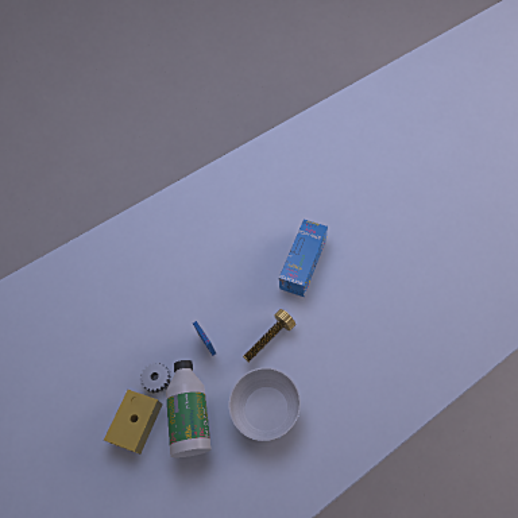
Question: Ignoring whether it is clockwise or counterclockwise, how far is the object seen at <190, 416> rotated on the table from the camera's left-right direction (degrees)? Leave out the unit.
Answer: 81

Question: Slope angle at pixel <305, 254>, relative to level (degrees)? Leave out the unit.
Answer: 0

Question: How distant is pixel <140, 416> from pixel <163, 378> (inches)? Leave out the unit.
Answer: 3

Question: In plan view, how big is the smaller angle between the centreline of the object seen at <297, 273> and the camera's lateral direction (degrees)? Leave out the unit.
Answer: 68

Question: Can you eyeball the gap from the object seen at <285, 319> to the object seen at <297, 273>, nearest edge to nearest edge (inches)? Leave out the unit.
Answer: 2

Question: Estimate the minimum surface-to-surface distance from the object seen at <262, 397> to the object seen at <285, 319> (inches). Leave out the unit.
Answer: 1

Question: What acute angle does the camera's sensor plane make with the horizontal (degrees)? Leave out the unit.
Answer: 28

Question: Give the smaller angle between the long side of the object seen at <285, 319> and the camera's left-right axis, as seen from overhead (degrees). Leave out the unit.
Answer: 45

